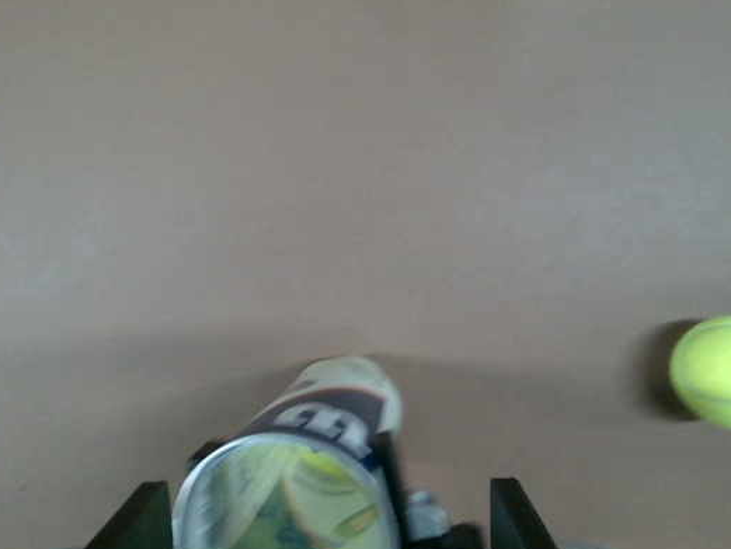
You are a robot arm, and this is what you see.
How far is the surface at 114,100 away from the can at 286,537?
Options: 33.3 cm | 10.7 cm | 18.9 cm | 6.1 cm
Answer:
33.3 cm
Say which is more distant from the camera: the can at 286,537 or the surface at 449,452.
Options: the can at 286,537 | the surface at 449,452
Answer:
the surface at 449,452
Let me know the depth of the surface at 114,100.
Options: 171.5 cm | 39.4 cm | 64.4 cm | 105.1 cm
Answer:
39.4 cm
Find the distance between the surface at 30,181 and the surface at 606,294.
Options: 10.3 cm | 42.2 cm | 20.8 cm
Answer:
42.2 cm
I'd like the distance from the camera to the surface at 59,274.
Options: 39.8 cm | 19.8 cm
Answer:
39.8 cm
